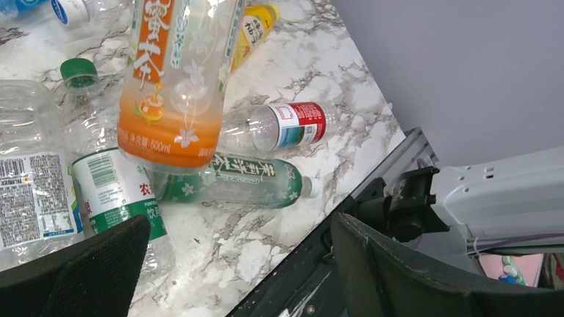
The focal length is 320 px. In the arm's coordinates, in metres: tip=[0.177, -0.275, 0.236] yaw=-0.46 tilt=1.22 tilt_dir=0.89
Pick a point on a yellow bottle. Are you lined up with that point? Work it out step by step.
Yellow bottle: pixel (262, 15)
Going straight down, the gripper lands at: (134, 251)
Offset right in the picture ≈ 0.132 m
Offset up in the picture ≈ 0.331 m
Picture right, in the arm's axes = (cos(yaw), sin(yaw)) = (cos(-0.46), sin(-0.46)) = (0.896, -0.444)
Picture up, in the arm's axes = (-sin(yaw), cos(yaw)) = (0.444, 0.896)
Move = offset right × picture right + offset up × picture up = 0.132 × (0.896, -0.444) + 0.331 × (0.444, 0.896) = (0.265, 0.238) m
Target = tip + move = (0.177, -0.275) + (0.265, 0.238) = (0.442, -0.037) m
Length of the move = √(0.265² + 0.238²) = 0.356 m
Lined up (within 0.02 m)? 0.356 ≥ 0.02, so no
